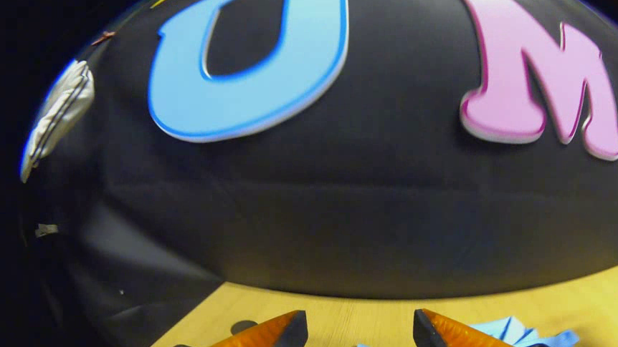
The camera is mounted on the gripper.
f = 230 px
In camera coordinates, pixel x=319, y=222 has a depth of 284 millimetres.
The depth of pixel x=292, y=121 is 244 millimetres.
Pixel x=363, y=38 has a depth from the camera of 200 millimetres.
